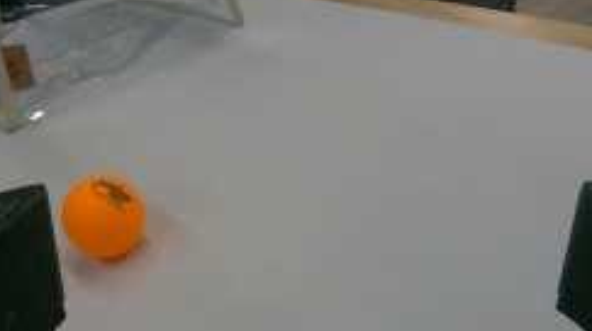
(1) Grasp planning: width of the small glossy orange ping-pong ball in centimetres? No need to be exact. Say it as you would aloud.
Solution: four centimetres
